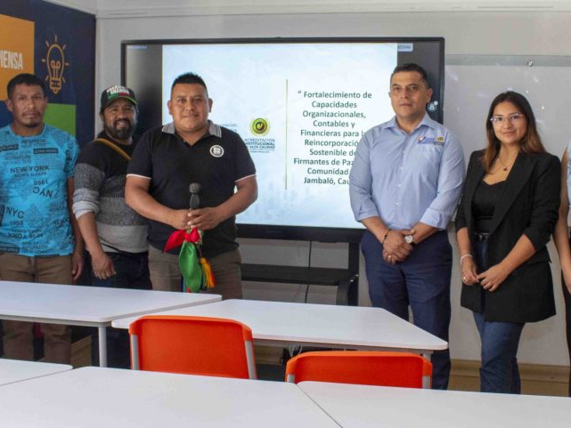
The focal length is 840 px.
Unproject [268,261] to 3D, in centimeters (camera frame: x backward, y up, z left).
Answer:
(-526, -29, 10)

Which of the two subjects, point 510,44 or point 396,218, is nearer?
point 396,218

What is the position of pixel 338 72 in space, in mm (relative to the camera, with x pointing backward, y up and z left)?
(-4689, 786, -293)

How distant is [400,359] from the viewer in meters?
2.25

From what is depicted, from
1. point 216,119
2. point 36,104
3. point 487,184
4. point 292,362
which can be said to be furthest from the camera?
point 216,119

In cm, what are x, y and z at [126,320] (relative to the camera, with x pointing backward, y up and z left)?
(-296, -37, 55)

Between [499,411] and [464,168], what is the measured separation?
2.01 m

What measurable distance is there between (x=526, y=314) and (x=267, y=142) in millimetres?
2053

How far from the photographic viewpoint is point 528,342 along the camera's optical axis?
4.94 meters

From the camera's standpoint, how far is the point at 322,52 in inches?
186

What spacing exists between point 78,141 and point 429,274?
257 cm

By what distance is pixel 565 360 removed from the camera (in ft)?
16.2

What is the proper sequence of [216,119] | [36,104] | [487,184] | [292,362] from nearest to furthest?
1. [292,362]
2. [487,184]
3. [36,104]
4. [216,119]

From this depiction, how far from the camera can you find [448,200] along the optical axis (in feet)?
12.2

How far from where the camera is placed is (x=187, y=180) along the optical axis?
384cm

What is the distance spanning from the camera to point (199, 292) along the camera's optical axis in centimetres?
385

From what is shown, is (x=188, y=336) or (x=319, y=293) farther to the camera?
(x=319, y=293)

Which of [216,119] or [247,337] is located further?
[216,119]

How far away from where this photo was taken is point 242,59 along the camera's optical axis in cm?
485

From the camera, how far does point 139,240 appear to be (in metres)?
4.18

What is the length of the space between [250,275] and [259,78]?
3.68 ft

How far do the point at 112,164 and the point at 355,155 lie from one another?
1188 mm

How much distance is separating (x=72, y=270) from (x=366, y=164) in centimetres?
157
